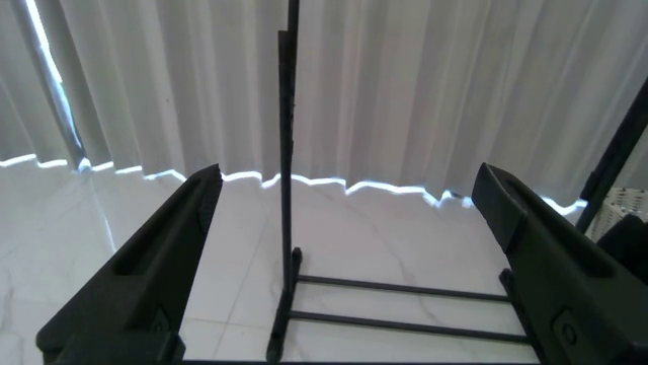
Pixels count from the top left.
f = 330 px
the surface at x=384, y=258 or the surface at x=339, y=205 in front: the surface at x=384, y=258
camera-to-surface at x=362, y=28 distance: 3.5 ft
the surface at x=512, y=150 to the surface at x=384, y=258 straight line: 2.1 ft
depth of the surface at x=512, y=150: 4.1 ft
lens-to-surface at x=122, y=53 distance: 4.0 ft
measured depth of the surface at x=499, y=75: 3.6 ft
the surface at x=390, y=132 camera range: 4.3 ft
